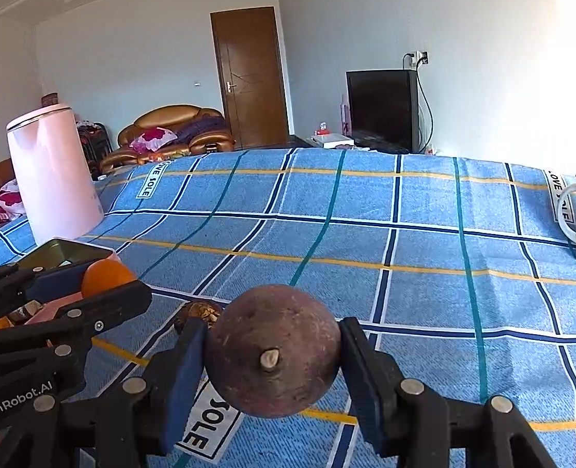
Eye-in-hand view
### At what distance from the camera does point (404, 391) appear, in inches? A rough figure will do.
3in

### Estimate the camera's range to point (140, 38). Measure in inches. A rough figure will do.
131in

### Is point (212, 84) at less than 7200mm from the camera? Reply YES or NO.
YES

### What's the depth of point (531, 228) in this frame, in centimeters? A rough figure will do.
29cm

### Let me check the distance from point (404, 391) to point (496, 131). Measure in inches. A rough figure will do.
55in

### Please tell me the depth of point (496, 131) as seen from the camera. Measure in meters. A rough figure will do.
1.08m

